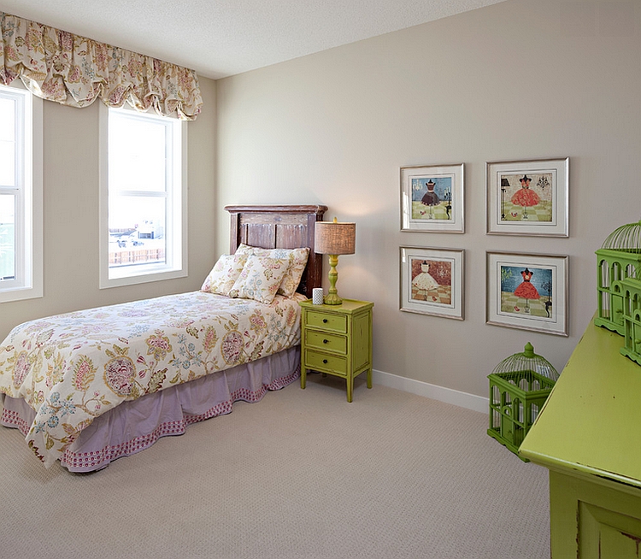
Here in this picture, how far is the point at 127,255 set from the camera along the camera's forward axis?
4.35 m

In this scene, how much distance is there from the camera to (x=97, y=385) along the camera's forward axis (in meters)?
2.48

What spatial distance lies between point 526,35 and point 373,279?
6.36ft

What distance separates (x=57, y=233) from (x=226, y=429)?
2.06 meters

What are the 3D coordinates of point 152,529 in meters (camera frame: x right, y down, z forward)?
(-0.73, 1.08, 2.04)

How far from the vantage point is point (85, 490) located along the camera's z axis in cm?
233

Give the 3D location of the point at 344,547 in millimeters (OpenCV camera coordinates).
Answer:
(100, 1099, 1935)

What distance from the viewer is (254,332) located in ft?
11.2

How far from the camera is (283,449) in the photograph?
2.75 metres

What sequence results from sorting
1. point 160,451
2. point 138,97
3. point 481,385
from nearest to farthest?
1. point 160,451
2. point 481,385
3. point 138,97

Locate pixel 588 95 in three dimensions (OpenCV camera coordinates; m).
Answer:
(1.56, -1.08, 2.75)

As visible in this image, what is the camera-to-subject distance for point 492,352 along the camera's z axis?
3.22 meters

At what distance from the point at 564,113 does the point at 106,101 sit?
337 centimetres

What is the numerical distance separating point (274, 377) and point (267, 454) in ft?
3.49

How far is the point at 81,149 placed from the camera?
12.3 feet

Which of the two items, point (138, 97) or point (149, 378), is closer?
point (149, 378)

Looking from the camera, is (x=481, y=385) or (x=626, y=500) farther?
(x=481, y=385)

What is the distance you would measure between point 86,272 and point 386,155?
103 inches

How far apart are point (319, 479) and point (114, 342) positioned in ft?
4.47

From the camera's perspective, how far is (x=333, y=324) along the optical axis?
352 centimetres

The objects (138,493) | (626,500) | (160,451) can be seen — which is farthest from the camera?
(160,451)

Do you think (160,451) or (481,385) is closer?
(160,451)

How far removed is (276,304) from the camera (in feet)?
12.2
